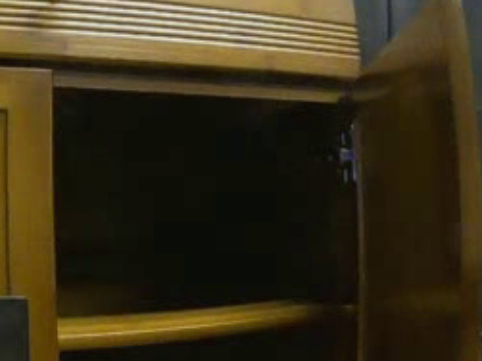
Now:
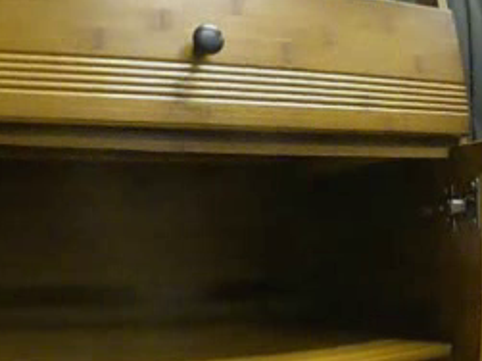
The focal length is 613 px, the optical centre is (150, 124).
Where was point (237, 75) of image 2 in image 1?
[100, 6]
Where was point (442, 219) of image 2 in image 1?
[334, 170]
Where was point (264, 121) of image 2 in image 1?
[128, 55]
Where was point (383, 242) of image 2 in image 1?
[273, 194]
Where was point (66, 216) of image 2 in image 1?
out of view
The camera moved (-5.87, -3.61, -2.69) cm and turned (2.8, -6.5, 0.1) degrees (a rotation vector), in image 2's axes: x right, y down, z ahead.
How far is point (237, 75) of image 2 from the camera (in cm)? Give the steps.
In image 1: (100, 6)
Lens distortion: too large to triangulate
Estimated depth ≈ 50.8 cm
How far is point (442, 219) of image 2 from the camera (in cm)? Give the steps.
In image 1: (334, 170)
Lens distortion: too large to triangulate
Estimated depth ≈ 55.6 cm
